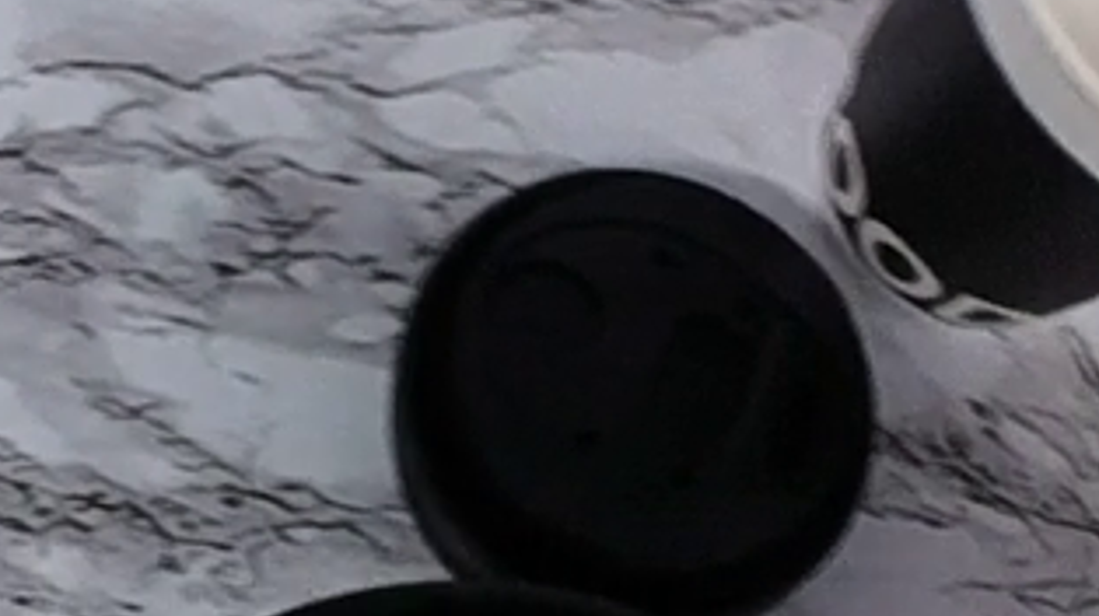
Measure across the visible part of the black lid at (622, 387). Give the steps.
Physical size ≈ 8.2 cm
Edges: (403, 340), (869, 440)
Apparent size = √((869 - 403)² + (440 - 340)²) = 477 px
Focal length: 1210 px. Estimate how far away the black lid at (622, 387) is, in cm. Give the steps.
Distance from the camera = focal length · physical size / apparent size = 1210 · 8.2 / 477 = 20.8 cm
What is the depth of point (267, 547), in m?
0.223
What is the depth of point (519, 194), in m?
0.217
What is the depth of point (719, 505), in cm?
19.4
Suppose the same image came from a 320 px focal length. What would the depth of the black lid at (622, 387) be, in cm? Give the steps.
Distance from the camera = focal length · physical size / apparent size = 320 · 8.2 / 477 = 5.5 cm
